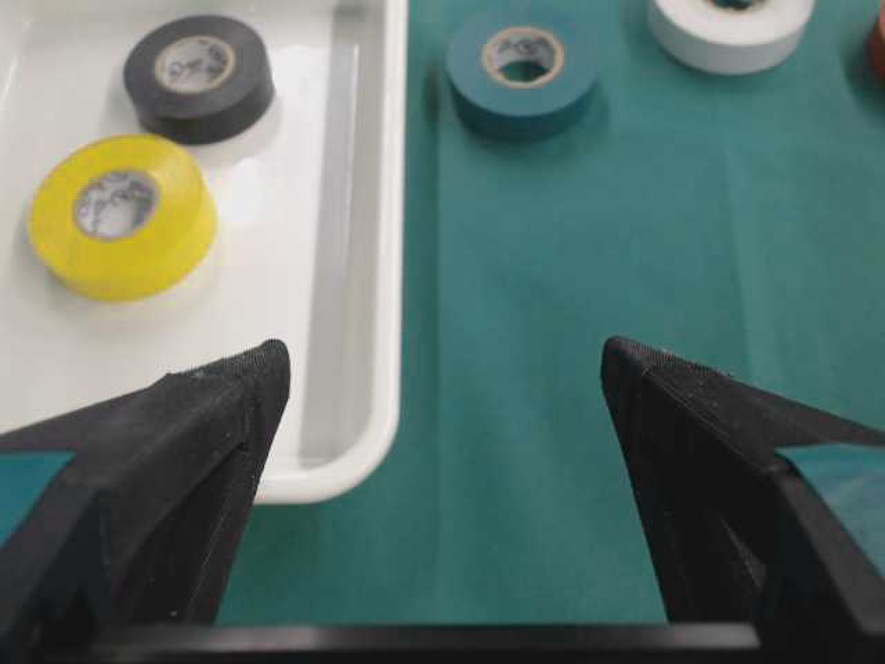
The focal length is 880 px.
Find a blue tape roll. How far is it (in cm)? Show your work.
Position in the image: (520, 58)
Edges: (452, 86), (591, 58)
Size in pixels = √((591 - 452)² + (86 - 58)²) = 142 px
Actual size ≈ 6.6 cm
Distance from the camera = focal length × actual size / size in pixels = 880 × 6.6 / 142 = 40.9 cm
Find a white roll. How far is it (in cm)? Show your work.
Position in the image: (716, 38)
Edges: (656, 37), (801, 37)
Size in pixels = 801 - 656 = 145 px
Actual size ≈ 6.7 cm
Distance from the camera = focal length × actual size / size in pixels = 880 × 6.7 / 145 = 40.7 cm
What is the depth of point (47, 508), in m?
0.09
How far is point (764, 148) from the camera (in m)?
0.40
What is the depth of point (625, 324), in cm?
36.0
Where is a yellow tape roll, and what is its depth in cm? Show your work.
Position in the image: (125, 210)
Edges: (41, 259), (202, 179)
Size in pixels = √((202 - 41)² + (259 - 179)²) = 180 px
Actual size ≈ 7.3 cm
Distance from the camera = focal length × actual size / size in pixels = 880 × 7.3 / 180 = 35.7 cm
